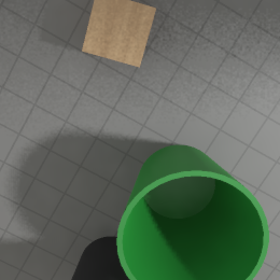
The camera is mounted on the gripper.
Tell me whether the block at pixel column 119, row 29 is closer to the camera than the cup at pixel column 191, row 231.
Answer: yes
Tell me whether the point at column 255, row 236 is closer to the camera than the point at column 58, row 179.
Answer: yes
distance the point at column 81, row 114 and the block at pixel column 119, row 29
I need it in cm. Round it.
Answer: 7 centimeters
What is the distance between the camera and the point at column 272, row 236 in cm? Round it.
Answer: 35 centimeters
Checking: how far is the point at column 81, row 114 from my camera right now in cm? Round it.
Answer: 32 centimeters
